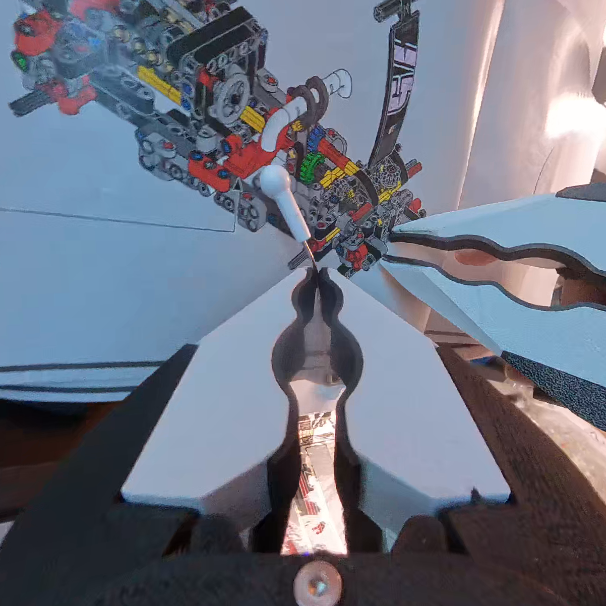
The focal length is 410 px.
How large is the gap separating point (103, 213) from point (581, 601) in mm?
136

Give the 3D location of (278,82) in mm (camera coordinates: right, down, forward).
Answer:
(-8, -75, 140)

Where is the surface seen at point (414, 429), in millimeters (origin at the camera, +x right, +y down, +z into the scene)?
(21, 24, 74)

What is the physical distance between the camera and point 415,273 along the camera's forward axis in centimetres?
16.6

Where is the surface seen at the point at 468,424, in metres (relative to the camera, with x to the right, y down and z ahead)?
(0.031, 0.023, 0.075)

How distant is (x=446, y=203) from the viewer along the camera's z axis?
0.628ft

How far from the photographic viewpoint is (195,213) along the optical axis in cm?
13.7

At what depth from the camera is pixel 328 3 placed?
0.14 m

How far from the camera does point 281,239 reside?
15.7 cm

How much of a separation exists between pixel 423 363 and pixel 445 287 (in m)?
0.08

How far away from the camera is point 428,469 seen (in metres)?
0.07

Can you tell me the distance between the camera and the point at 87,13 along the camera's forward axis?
11.3 cm

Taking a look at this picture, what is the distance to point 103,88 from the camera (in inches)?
4.59

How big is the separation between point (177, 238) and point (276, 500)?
92 mm

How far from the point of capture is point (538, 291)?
0.29m
